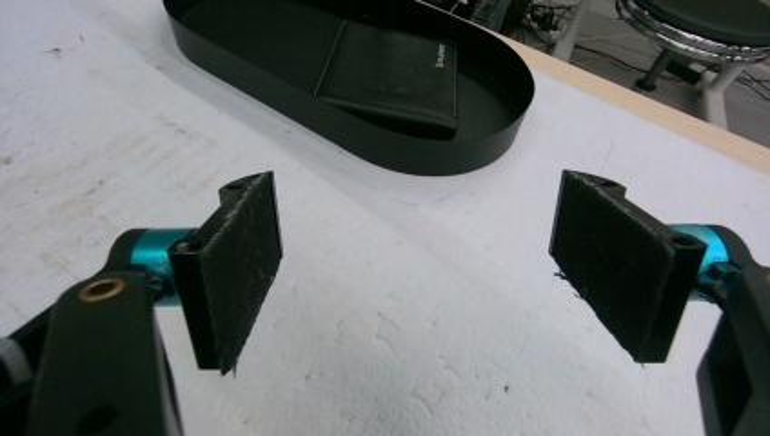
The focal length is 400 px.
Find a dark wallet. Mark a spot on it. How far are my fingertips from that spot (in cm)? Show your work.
Where the fingertips would meet: pixel (415, 240), depth ≈ 11.2 cm
Dark wallet: pixel (389, 77), depth ≈ 28.1 cm
Forward = object depth − fingertip depth = 28.1 − 11.2 = 16.9 cm
Right of the fingertips ≈ -0.5 cm
Down from the fingertips ≈ -10.7 cm
Distance = √(forward² + right² + down²) = √(16.9² + (-0.5)² + (-10.7)²) = 20.0 cm
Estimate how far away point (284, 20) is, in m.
0.347
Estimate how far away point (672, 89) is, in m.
1.573
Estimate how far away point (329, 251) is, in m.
0.207
